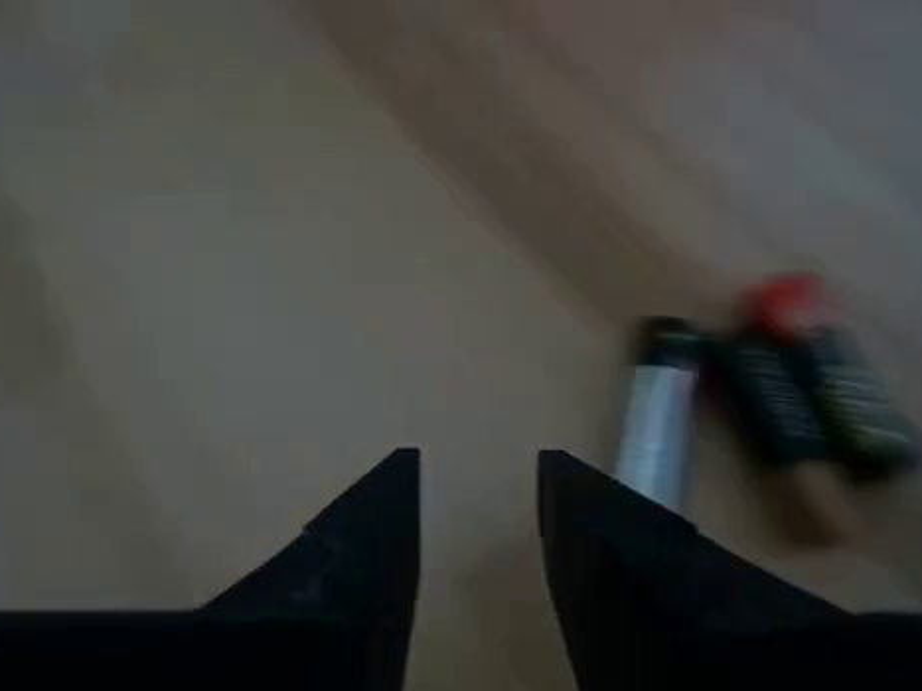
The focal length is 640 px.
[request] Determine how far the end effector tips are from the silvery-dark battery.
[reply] 0.051 metres
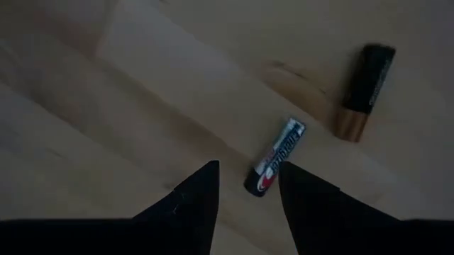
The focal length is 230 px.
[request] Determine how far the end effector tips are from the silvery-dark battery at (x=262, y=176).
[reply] 0.027 metres
